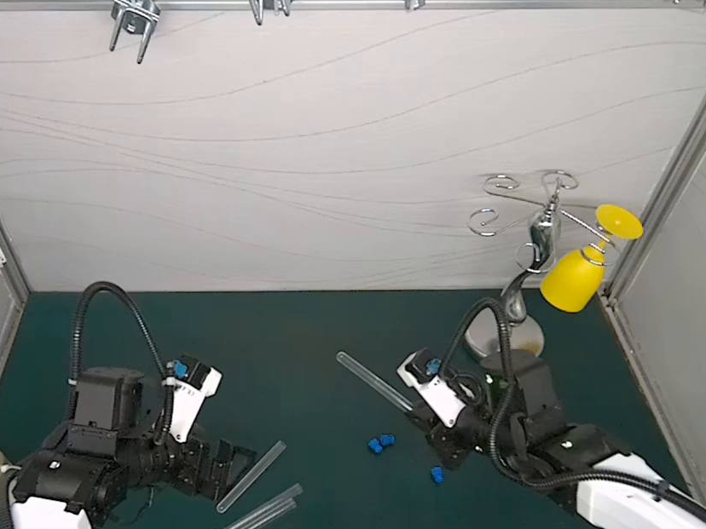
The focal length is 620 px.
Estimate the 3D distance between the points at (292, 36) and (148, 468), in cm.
63.2
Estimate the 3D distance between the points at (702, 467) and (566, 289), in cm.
37.6
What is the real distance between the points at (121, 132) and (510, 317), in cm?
72.9
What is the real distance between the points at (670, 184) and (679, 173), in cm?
2.6
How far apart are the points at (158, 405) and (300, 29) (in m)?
0.576
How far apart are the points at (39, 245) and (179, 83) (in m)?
0.447
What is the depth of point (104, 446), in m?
0.599
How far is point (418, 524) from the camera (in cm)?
90.4
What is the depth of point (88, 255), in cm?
120.2
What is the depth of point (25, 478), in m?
0.545
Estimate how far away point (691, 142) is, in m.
1.010
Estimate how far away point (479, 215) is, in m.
0.958
